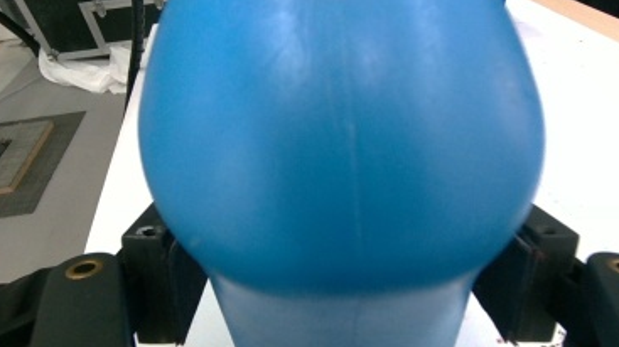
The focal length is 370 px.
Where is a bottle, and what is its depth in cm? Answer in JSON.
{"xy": [343, 138], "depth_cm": 4.6}
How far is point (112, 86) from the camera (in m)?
1.720
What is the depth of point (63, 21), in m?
1.686
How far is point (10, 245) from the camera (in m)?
1.105
